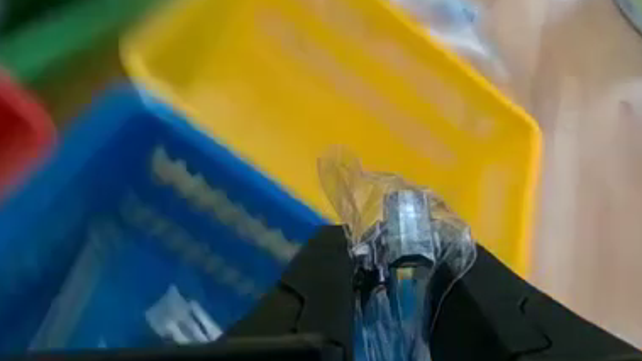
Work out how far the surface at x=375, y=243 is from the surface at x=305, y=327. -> 2.7 centimeters
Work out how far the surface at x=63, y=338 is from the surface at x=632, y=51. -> 53.4 centimeters
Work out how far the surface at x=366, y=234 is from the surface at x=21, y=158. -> 8.3 centimeters
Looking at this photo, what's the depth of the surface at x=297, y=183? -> 23.4 centimeters
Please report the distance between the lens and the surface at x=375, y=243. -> 8.9 centimeters
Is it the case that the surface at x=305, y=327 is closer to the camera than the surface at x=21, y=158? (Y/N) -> Y
